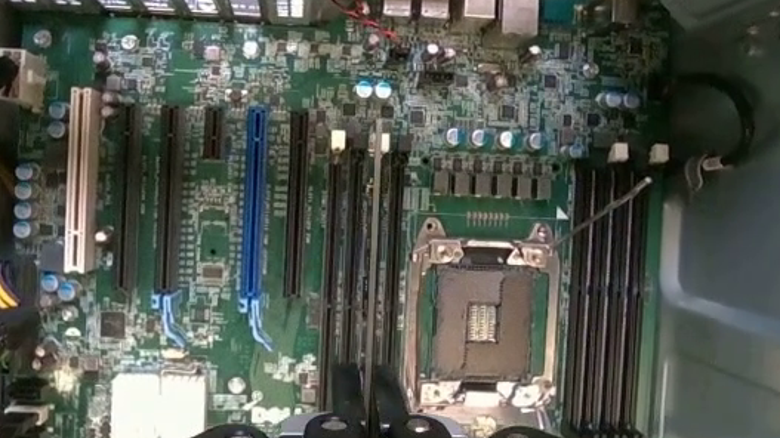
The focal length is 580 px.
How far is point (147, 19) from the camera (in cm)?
28.2
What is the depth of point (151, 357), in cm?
28.5
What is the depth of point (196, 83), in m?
0.28
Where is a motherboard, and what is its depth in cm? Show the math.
Position in the image: (255, 207)
Opposite edges: (16, 257), (570, 230)
Apparent span = √((570 − 16)² + (257 − 230)²) = 555 px
Physical span ≈ 27.2 cm
Distance = focal length × physical span ÷ apparent span = 580 × 27.2 ÷ 555 = 28.4 cm
